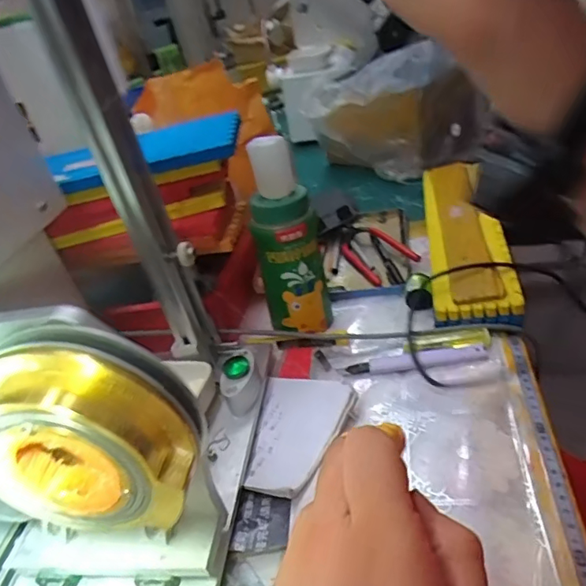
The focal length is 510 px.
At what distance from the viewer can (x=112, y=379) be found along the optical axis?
9.39 inches

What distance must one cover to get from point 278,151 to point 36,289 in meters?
0.255

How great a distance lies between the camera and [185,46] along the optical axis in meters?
1.693

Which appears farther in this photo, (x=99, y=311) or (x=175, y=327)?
(x=99, y=311)

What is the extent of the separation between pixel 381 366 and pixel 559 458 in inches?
6.28

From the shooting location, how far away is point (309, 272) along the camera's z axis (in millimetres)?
498

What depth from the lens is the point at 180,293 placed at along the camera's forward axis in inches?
17.26

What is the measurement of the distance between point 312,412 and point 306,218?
0.583 feet

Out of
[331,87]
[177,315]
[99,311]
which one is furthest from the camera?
[331,87]

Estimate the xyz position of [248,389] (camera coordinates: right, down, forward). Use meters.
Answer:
(-0.039, 0.085, 0.452)

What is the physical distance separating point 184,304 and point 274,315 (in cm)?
11.4

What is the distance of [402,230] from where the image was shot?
662 mm

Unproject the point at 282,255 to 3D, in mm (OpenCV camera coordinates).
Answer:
(-10, -35, 484)

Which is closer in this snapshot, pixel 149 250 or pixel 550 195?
pixel 550 195

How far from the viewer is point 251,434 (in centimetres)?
41.6

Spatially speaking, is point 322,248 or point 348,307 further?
point 322,248

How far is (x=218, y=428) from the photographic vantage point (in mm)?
428

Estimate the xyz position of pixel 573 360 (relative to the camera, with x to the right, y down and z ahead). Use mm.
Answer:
(291, 70, 533)

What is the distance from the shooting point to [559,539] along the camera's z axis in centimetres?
31.7

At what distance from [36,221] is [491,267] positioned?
1.358 feet

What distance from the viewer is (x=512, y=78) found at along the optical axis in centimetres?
28.1

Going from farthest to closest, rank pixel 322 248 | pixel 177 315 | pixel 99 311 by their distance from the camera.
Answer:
1. pixel 322 248
2. pixel 99 311
3. pixel 177 315

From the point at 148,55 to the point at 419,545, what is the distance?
5.315 feet
